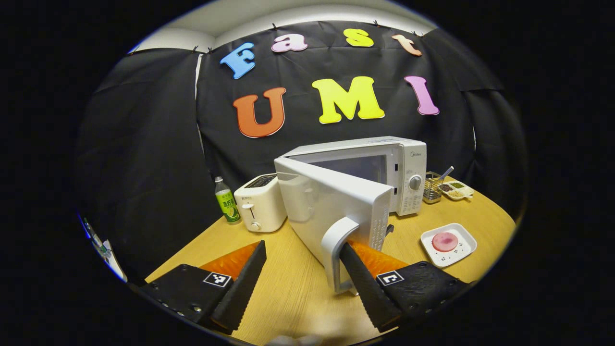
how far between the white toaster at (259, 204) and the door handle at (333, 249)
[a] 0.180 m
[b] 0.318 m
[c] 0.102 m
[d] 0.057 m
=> b
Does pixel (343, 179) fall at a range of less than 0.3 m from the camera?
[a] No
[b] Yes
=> b
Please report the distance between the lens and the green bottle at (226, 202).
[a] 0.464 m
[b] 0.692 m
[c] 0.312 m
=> a
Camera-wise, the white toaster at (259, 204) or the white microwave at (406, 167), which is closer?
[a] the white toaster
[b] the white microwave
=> b
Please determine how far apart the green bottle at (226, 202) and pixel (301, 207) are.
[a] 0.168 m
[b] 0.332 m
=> b
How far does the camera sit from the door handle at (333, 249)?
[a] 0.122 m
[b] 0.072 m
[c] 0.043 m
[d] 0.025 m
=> a
